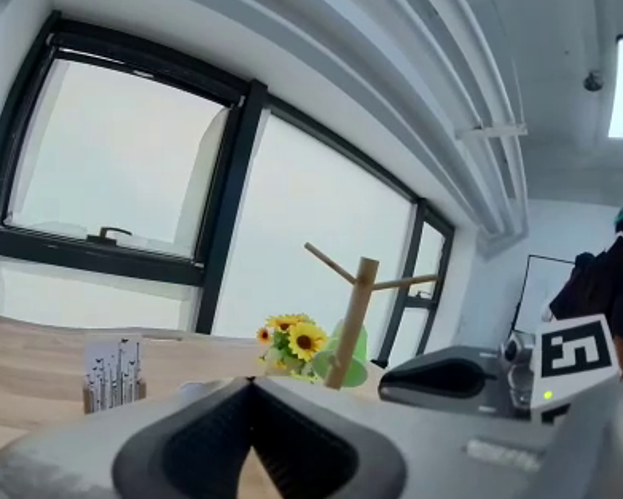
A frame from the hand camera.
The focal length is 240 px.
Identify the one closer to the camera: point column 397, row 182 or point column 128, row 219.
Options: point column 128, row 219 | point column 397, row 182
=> point column 128, row 219
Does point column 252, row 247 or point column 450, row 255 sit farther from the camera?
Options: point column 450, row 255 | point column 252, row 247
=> point column 450, row 255
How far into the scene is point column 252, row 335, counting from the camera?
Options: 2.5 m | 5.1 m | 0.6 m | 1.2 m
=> 1.2 m
